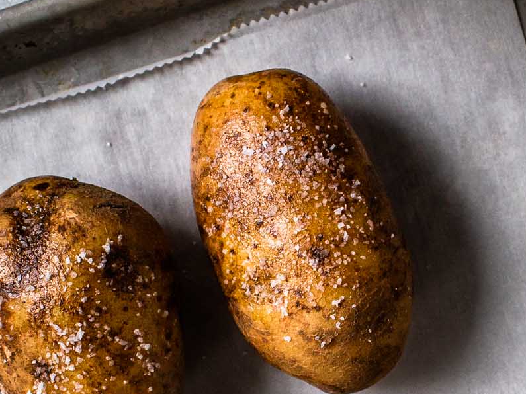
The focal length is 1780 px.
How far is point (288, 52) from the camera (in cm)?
63.5
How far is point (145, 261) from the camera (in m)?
0.59
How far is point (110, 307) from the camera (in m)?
0.58
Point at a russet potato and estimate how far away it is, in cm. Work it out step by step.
Location: (300, 231)
Opposite edges: (240, 77), (362, 388)
Apparent span = sqrt((362 - 240)^2 + (388 - 77)^2) = 334 px
Real span: about 11.0 cm
Depth = focal length * real span / apparent span = 1780 * 11.0 / 334 = 58.6 cm
